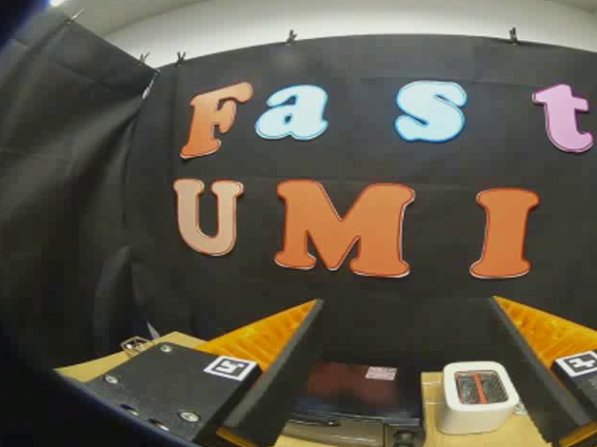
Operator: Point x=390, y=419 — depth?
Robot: It's about 16.6 inches away.
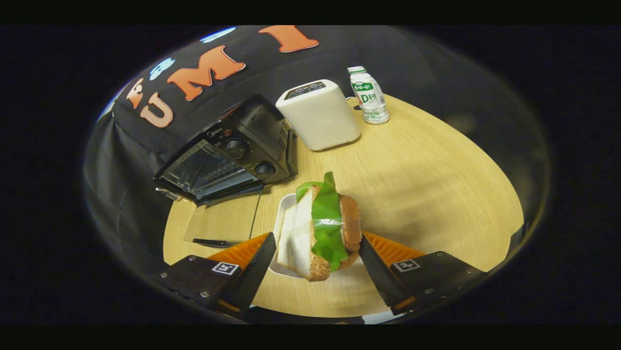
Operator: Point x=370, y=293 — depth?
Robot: It's about 5.1 inches away.
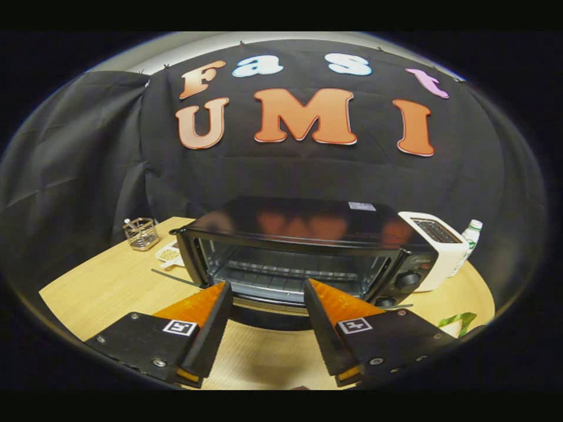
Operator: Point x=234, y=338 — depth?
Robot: It's about 9.5 inches away.
